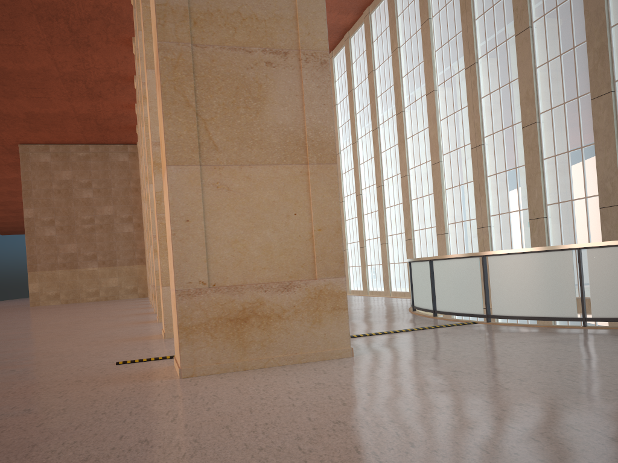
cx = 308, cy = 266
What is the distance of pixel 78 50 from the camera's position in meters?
35.4

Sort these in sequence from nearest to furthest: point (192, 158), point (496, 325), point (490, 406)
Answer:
point (490, 406) → point (192, 158) → point (496, 325)

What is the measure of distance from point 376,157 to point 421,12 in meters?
8.67

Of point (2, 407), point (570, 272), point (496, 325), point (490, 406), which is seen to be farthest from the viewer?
point (496, 325)

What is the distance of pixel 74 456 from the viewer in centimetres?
511

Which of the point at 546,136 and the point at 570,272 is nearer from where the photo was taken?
the point at 570,272

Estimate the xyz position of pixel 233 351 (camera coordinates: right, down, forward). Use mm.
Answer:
(-1285, 1449, 9061)

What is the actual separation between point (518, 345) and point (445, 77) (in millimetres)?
18908

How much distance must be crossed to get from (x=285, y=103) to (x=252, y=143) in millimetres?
958

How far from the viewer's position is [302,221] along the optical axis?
31.3 feet

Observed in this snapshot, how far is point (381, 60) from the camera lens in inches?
1237

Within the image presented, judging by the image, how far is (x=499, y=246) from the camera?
73.0 ft

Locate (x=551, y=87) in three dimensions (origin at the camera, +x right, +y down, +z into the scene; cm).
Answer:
(860, -636, 1890)

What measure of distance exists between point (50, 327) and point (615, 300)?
69.7ft

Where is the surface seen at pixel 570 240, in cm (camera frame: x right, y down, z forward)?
(909, -91, 1855)

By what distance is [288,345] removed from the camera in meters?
9.34

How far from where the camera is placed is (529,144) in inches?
786

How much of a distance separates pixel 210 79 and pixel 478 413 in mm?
6853

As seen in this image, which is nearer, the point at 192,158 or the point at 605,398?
the point at 605,398

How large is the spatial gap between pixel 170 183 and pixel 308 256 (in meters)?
2.67

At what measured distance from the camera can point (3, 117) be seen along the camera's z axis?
156 feet

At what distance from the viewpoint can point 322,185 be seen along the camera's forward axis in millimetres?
9628
